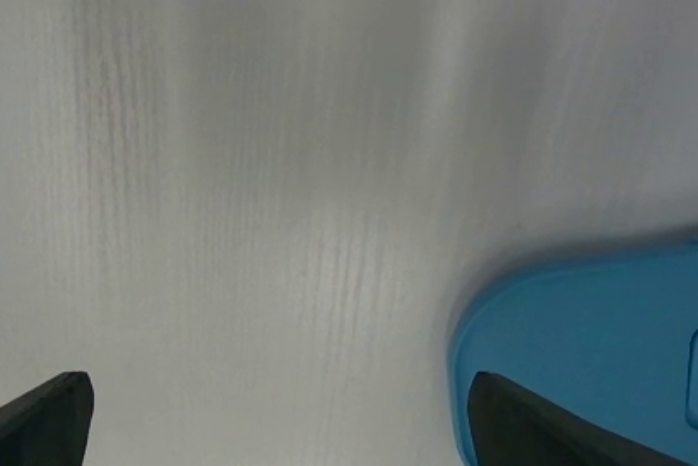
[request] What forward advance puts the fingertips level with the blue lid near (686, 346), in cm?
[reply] 5.6 centimeters
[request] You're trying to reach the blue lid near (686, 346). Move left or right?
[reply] right
